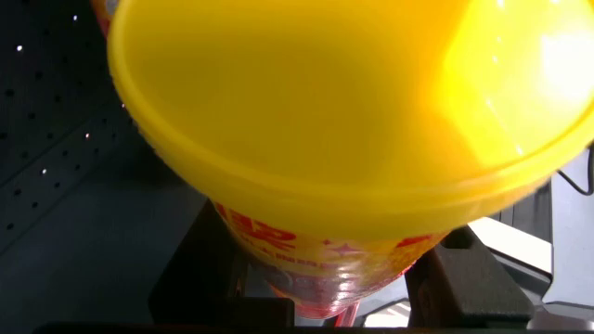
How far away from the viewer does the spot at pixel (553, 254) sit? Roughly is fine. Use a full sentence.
The distance between the camera and the spot at pixel (553, 254) comes out to 0.31 m.
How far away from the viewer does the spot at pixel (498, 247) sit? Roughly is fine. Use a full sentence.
The distance between the camera and the spot at pixel (498, 247) comes out to 0.30 m.
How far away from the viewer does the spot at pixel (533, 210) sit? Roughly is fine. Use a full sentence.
The distance between the camera and the spot at pixel (533, 210) comes out to 0.33 m.
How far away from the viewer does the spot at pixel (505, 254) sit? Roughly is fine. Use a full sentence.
The distance between the camera and the spot at pixel (505, 254) comes out to 0.29 m.
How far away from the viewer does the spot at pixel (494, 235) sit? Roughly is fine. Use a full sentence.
The distance between the camera and the spot at pixel (494, 235) comes out to 0.30 m.
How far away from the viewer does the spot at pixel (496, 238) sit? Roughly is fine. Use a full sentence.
The distance between the camera and the spot at pixel (496, 238) comes out to 0.30 m.
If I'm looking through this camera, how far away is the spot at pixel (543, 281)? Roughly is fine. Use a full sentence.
From where the picture was taken, the spot at pixel (543, 281) is about 0.29 m away.
